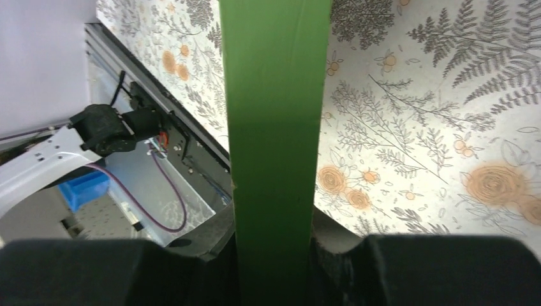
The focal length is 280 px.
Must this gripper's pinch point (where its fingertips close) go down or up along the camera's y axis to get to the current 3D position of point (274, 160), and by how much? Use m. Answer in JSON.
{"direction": "up", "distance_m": 0.017}

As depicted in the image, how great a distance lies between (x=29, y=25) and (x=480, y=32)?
0.787 m

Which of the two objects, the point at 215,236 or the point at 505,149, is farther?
the point at 505,149

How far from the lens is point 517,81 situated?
22.2 cm

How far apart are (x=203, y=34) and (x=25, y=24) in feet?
1.458

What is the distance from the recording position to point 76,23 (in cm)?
63.7

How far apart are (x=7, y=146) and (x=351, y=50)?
86.9 centimetres

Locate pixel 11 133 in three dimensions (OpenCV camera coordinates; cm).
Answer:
(-67.0, -5.8, 70.0)

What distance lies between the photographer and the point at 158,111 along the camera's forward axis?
1.854 feet

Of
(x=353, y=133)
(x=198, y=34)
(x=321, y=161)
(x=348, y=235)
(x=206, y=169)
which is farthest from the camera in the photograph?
(x=206, y=169)

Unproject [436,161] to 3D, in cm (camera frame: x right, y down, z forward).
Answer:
(16.7, 0.6, 28.1)

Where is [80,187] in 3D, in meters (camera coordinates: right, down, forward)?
(-0.639, 0.103, 0.907)

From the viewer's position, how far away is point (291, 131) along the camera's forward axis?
0.072 m

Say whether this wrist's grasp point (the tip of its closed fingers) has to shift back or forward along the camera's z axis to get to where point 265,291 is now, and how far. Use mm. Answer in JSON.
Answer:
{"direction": "back", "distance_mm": 53}

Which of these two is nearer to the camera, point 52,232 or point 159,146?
point 159,146

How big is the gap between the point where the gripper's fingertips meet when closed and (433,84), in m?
0.206

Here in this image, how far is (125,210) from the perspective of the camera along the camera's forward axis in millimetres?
955

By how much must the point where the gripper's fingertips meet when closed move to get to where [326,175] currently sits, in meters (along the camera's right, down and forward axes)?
(0.073, 0.008, 0.223)

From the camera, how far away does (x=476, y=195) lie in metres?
0.269

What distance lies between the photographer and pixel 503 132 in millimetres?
239

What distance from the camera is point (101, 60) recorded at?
2.164ft

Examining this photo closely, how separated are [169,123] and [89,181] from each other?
573 mm

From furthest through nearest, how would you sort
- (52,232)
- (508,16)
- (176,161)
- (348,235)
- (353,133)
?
(52,232)
(176,161)
(353,133)
(508,16)
(348,235)

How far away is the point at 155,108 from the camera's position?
568 mm

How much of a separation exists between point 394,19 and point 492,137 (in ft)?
0.459

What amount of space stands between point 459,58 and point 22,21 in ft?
2.548

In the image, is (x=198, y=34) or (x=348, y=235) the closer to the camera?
(x=348, y=235)
